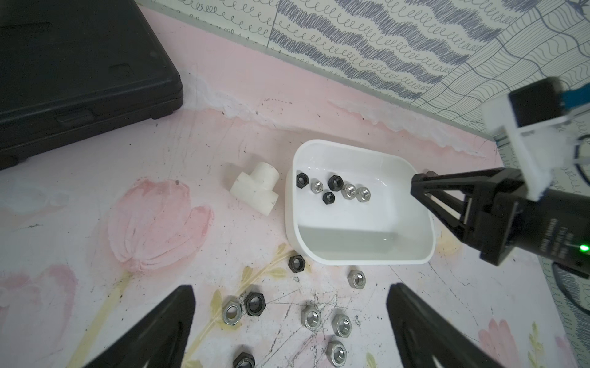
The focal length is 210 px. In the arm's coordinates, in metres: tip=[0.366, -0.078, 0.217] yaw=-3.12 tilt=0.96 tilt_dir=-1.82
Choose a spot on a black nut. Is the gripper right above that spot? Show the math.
Black nut: pixel (255, 303)
Going straight down, the gripper lands at: (239, 289)
Gap right in the image ≈ 0.021 m
Gap up in the image ≈ -0.014 m
Image right, in the arm's axes = (cos(yaw), sin(yaw)) = (cos(-3.12), sin(-3.12)) = (-1.000, -0.022)
Image up, in the arm's axes = (-sin(yaw), cos(yaw)) = (0.022, -1.000)
Move = gap right · image right + gap up · image up = 0.021 · (-1.000, -0.022) + (-0.014) · (0.022, -1.000) = (-0.021, 0.014) m
Target = tip + move = (0.366, -0.078) + (-0.021, 0.014) = (0.345, -0.064) m
Distance to move = √((-0.021)² + 0.014²) = 0.025 m
Lined up (within 0.02 m)? 0.025 ≥ 0.02, so no
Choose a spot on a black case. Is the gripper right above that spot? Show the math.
Black case: pixel (89, 74)
Going straight down, the gripper lands at: (239, 289)
Gap right in the image ≈ -0.192 m
Gap up in the image ≈ 0.203 m
Image right, in the arm's axes = (cos(yaw), sin(yaw)) = (cos(-3.12), sin(-3.12)) = (-1.000, -0.022)
Image up, in the arm's axes = (-sin(yaw), cos(yaw)) = (0.022, -1.000)
Move = gap right · image right + gap up · image up = -0.192 · (-1.000, -0.022) + 0.203 · (0.022, -1.000) = (0.196, -0.199) m
Target = tip + move = (0.366, -0.078) + (0.196, -0.199) = (0.562, -0.277) m
Distance to move = √(0.196² + (-0.199)²) = 0.279 m
Lined up (within 0.02 m)? 0.279 ≥ 0.02, so no
